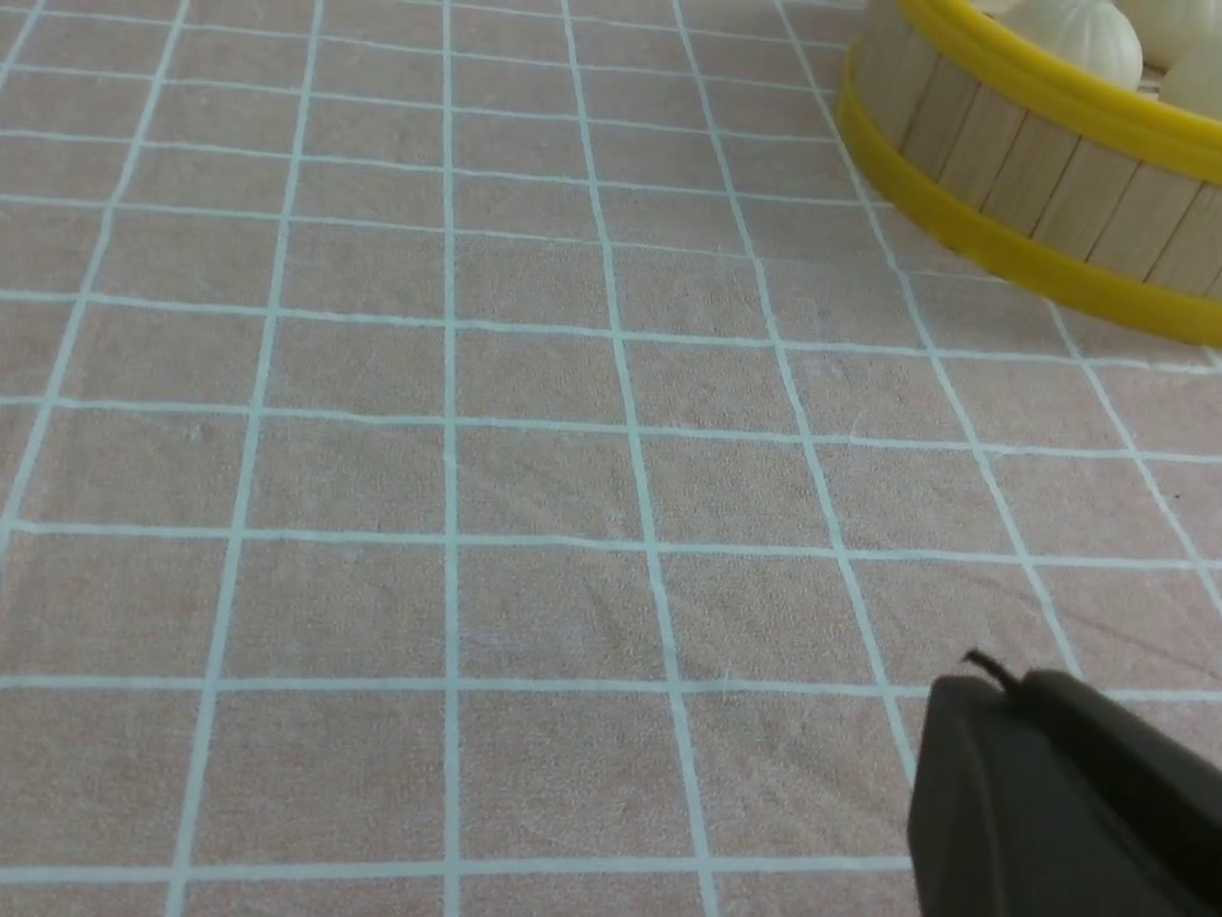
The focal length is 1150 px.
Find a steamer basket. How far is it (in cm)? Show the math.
Location: (1083, 191)
Edge pixels: (1063, 304), (1144, 96)
Size in pixels = √((1144 − 1063)² + (304 − 96)²) = 223 px
Actual size ≈ 6.6 cm
Distance from the camera = focal length × actual size / size in pixels = 1150 × 6.6 / 223 = 34.0 cm
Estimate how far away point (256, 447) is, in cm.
28.1
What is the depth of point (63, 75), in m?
0.39
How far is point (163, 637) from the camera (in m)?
0.24
